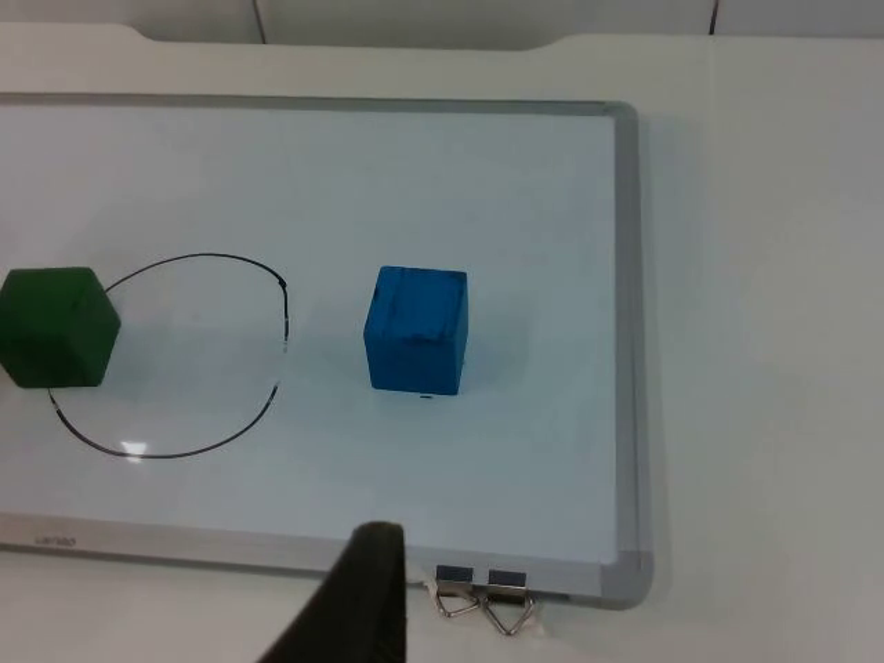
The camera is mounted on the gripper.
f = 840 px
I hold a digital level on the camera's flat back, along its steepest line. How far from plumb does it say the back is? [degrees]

48°

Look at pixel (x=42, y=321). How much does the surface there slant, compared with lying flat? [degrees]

19°

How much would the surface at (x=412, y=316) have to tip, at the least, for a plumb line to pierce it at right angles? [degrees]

1°

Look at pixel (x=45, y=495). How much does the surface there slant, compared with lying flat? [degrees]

1°

